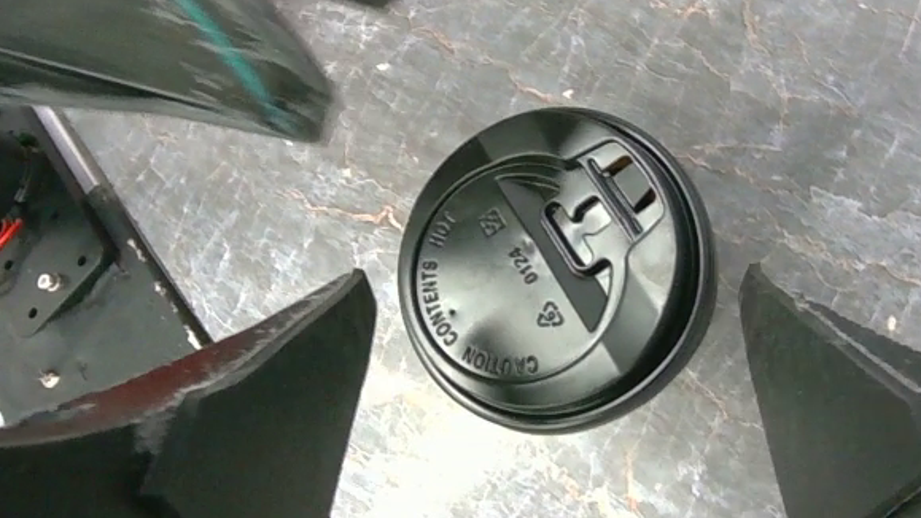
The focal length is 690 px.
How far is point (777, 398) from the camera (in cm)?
12.6
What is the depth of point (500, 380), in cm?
17.6
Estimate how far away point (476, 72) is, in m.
0.343
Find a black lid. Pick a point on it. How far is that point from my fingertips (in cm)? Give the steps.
Where the fingertips would meet: at (555, 286), depth: about 15.0 cm
Black lid: at (554, 261), depth: about 18.0 cm
Ahead = object depth - fingertip depth = 18.0 - 15.0 = 3.0 cm
Right of the fingertips: about -0.1 cm
Down from the fingertips: about -0.3 cm
Distance = sqrt(ahead^2 + right^2 + down^2) = sqrt(3.0^2 + (-0.1)^2 + (-0.3)^2) = 3.0 cm
